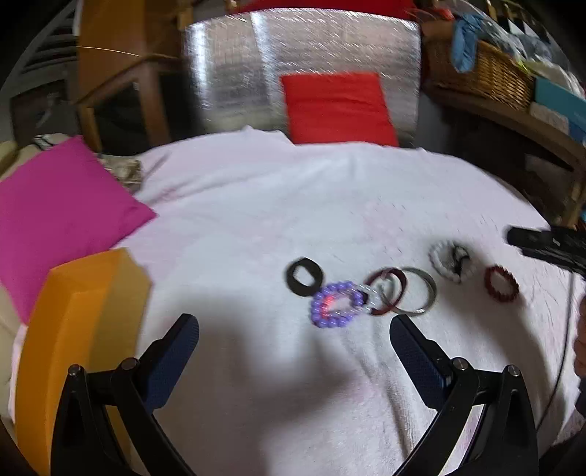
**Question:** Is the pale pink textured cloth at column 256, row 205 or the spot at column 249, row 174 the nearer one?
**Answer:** The pale pink textured cloth at column 256, row 205

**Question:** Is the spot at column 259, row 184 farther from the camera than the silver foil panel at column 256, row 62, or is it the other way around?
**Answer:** The silver foil panel at column 256, row 62

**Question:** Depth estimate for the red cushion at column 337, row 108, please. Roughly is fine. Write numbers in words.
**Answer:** Twenty-six inches

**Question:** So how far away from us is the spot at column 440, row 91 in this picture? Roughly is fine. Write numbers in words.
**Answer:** Twenty-three inches

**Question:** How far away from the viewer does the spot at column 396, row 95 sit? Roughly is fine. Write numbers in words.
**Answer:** Twenty-nine inches

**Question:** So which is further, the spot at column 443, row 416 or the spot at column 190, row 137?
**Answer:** The spot at column 190, row 137

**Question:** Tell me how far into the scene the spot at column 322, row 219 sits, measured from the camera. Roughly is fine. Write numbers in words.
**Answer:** Twelve inches

